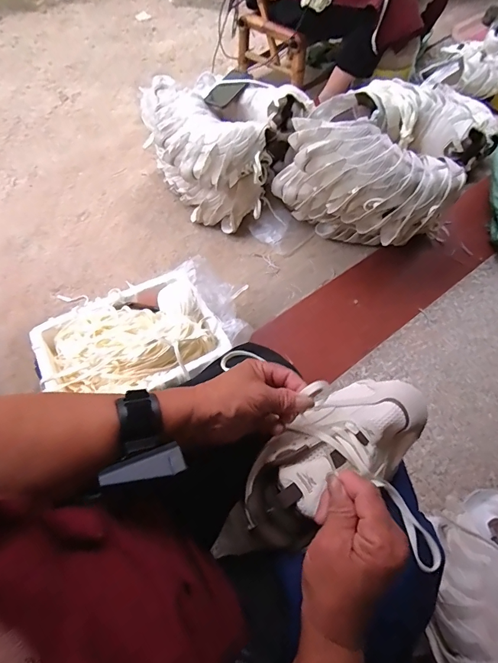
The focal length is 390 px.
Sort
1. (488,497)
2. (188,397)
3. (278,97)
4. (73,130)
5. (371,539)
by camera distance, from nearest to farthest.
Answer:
(371,539)
(188,397)
(488,497)
(278,97)
(73,130)

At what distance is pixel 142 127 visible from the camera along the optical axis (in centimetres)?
138.0

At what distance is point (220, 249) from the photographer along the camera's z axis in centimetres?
114.1

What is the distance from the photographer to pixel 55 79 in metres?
1.510

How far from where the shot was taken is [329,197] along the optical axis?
0.945m

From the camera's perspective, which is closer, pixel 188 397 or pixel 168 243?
pixel 188 397

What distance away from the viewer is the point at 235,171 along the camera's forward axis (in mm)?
1027

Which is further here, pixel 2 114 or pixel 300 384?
pixel 2 114

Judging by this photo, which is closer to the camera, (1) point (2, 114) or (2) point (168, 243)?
(2) point (168, 243)

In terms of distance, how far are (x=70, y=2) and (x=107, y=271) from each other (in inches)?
57.23

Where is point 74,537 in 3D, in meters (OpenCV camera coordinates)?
(-0.123, 0.145, 0.275)

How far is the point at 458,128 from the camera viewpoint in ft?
2.920

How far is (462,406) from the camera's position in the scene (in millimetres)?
944

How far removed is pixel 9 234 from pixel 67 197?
0.673ft

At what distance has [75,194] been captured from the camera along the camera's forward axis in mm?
1236

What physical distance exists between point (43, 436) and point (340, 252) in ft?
3.212

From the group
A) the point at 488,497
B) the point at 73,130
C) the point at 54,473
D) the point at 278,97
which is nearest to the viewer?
the point at 54,473

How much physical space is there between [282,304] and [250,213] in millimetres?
307

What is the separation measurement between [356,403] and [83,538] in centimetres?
30.8

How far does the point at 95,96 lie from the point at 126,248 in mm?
769

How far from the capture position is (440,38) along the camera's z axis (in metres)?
1.860

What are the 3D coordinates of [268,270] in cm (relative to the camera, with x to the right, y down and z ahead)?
(5.6, -17.1, 110.1)

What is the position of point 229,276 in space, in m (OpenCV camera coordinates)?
(-0.054, -0.157, 1.107)
